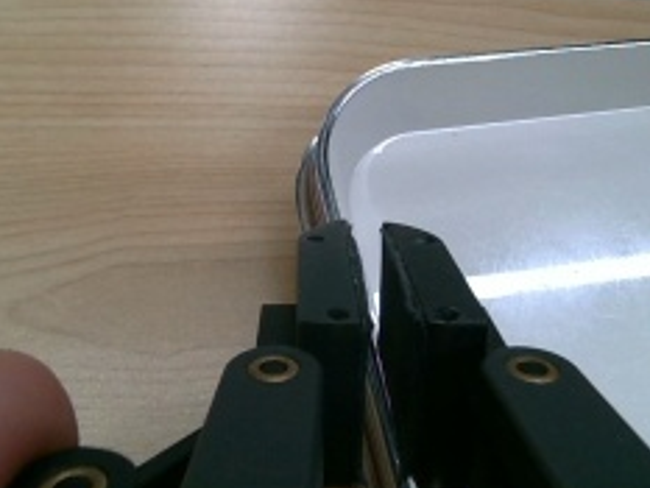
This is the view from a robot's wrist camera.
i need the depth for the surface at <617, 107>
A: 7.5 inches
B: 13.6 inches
A
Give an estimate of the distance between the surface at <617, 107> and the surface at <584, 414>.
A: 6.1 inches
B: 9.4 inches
A
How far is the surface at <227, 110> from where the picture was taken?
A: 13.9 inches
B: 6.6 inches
B
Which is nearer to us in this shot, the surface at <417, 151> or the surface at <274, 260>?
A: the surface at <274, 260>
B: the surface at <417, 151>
A
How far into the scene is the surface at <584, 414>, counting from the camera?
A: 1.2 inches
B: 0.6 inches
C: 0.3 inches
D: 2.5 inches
D
